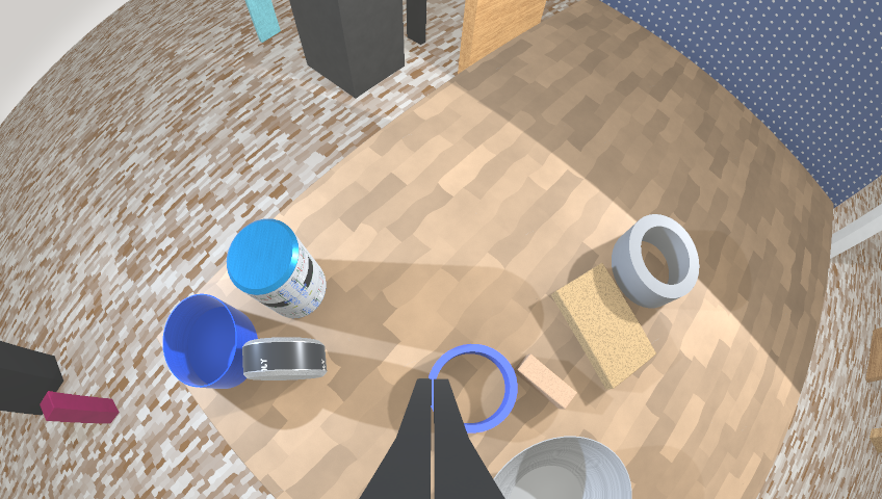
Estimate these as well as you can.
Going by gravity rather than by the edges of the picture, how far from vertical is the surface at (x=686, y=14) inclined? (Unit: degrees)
approximately 0°

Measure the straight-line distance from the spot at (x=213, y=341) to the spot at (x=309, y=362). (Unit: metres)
approximately 0.158 m

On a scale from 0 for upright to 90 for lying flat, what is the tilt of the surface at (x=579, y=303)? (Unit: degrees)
approximately 90°

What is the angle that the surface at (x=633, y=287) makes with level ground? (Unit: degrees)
approximately 90°

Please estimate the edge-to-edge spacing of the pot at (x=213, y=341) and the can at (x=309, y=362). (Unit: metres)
approximately 0.006 m

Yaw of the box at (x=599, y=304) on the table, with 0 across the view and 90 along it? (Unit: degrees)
approximately 62°

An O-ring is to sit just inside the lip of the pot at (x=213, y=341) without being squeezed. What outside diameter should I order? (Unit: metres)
approximately 0.098 m

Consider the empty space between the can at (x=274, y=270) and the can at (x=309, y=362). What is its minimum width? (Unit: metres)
approximately 0.034 m

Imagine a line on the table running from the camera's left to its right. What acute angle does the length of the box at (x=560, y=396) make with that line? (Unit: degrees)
approximately 42°

